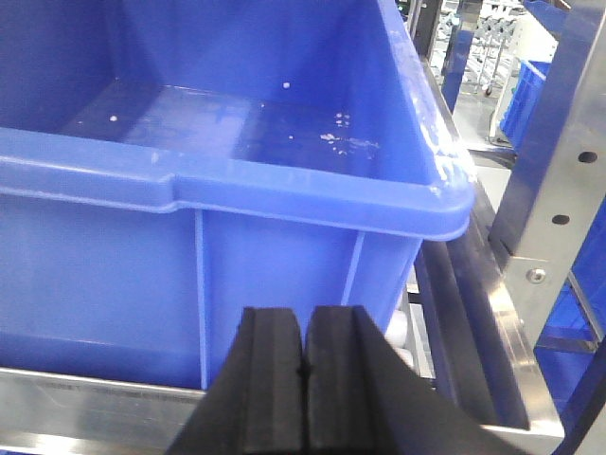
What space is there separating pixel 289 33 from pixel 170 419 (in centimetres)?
46.7

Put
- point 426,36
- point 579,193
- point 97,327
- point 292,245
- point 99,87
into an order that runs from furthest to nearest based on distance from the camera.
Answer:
point 426,36 > point 99,87 > point 579,193 > point 97,327 > point 292,245

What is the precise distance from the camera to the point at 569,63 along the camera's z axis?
1.054ft

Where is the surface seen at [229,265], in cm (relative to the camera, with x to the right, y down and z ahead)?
(-3.5, 2.5, 21.7)

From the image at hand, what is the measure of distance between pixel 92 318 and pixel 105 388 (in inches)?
1.94

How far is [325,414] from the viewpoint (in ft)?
0.257

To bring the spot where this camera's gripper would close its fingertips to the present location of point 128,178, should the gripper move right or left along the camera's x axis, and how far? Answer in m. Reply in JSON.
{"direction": "left", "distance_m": 0.064}

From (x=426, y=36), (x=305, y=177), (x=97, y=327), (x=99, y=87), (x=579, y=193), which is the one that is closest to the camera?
(x=305, y=177)

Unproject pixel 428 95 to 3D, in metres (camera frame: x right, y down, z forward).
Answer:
(0.071, -0.066, 0.270)

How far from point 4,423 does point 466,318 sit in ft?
1.071

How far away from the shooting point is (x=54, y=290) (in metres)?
0.235

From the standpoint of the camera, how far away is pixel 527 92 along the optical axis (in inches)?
38.94

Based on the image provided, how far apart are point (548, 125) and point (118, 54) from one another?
516 mm

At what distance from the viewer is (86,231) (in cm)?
20.9

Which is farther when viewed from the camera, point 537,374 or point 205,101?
point 205,101

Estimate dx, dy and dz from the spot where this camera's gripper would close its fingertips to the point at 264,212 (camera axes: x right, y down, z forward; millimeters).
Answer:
(-15, -29, 59)

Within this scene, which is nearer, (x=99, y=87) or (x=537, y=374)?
(x=537, y=374)

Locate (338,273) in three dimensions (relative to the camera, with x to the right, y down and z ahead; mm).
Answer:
(15, 28, 213)

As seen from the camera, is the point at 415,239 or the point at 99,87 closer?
the point at 415,239

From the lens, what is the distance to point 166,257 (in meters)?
0.214

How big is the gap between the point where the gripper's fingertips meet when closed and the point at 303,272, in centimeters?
9.5

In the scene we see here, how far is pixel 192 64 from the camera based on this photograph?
0.618 metres

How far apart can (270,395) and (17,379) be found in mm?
257

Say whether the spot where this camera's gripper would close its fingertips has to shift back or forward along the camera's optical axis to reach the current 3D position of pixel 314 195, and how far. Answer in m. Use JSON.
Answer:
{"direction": "forward", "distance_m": 0.054}

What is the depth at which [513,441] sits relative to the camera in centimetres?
27.4

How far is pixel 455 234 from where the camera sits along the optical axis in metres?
0.183

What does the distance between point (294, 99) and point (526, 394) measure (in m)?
0.457
